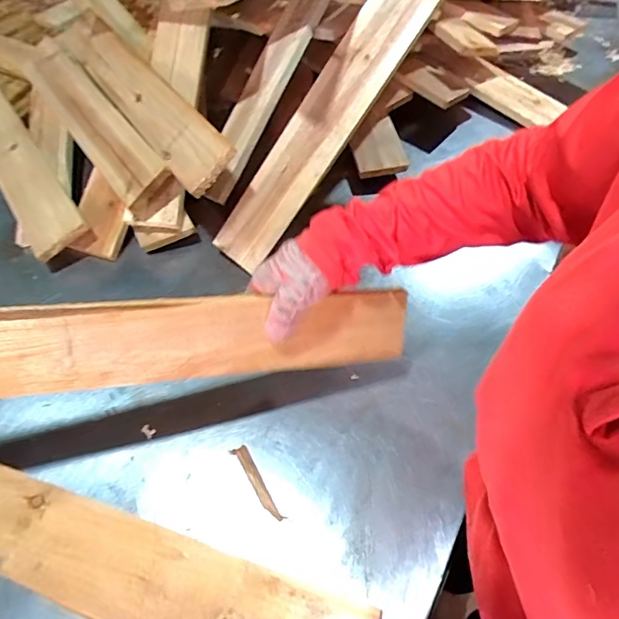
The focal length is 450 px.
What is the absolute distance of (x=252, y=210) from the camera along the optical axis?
2.003ft

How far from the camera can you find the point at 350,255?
40.6 centimetres

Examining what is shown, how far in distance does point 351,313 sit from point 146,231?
0.354m

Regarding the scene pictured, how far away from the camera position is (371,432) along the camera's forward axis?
500mm

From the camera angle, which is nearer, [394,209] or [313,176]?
[394,209]

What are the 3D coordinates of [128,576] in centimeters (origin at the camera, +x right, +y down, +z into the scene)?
(-14.9, 22.0, 36.7)

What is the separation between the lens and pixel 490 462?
27.4cm

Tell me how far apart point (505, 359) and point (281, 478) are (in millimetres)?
303

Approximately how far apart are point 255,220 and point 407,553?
0.438 m

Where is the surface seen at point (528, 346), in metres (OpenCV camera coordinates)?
(0.112, 0.019, 0.227)

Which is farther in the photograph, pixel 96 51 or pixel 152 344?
pixel 96 51

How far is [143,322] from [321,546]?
0.278m

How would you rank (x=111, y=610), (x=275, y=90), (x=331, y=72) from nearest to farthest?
1. (x=111, y=610)
2. (x=331, y=72)
3. (x=275, y=90)

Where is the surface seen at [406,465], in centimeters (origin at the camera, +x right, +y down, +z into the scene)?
(10.5, 16.9, 48.3)

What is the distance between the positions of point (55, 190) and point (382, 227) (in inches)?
20.85

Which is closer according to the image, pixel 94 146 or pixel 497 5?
pixel 94 146

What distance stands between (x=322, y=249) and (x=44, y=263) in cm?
45.1

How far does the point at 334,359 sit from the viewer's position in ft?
1.537

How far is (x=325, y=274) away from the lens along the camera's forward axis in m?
0.404

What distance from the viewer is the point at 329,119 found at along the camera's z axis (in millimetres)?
569

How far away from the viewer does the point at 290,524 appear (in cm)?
45.4

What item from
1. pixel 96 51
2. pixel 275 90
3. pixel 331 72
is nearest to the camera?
pixel 331 72

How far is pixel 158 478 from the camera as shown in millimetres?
480
